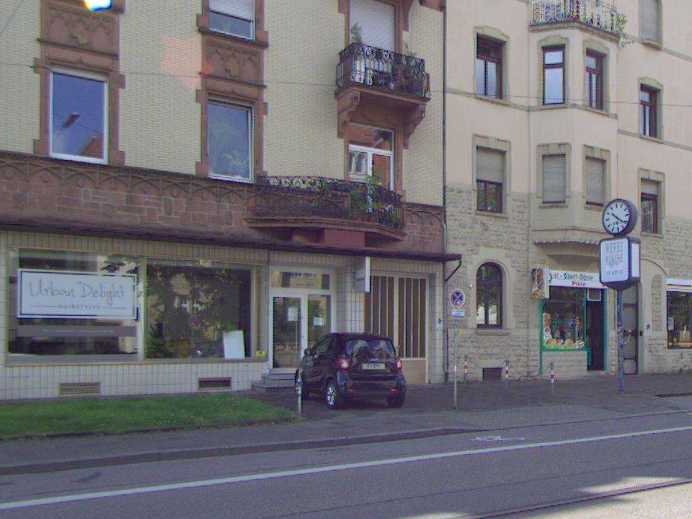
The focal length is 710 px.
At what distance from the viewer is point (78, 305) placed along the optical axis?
16.5 metres

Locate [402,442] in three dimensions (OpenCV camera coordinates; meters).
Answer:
(0.84, 2.60, 10.30)

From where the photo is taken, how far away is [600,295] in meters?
24.0

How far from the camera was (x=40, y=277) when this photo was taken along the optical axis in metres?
16.2

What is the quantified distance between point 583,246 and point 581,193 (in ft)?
5.61

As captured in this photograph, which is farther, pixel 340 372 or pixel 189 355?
pixel 189 355

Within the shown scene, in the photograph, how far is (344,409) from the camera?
1362 centimetres

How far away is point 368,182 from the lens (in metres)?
20.1

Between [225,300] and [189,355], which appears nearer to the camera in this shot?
[189,355]

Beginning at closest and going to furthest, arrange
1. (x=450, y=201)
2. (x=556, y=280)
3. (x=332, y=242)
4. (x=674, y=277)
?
(x=332, y=242)
(x=450, y=201)
(x=556, y=280)
(x=674, y=277)

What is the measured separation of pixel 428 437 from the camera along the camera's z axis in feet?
35.2

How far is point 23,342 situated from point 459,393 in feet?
36.4

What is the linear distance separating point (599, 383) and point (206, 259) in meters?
11.2

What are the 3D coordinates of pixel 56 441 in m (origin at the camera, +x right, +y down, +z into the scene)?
(-3.93, 2.42, 10.11)

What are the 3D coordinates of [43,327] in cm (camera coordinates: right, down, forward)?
(-644, 145, 1611)

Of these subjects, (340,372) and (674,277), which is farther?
(674,277)

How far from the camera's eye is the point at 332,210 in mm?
19531

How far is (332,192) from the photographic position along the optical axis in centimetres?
1960

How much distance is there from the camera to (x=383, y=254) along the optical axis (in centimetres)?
2021

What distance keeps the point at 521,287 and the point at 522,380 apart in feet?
11.4

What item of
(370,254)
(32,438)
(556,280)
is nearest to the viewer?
(32,438)

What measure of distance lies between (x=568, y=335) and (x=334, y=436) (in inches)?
556

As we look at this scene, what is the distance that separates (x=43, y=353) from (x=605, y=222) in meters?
14.2
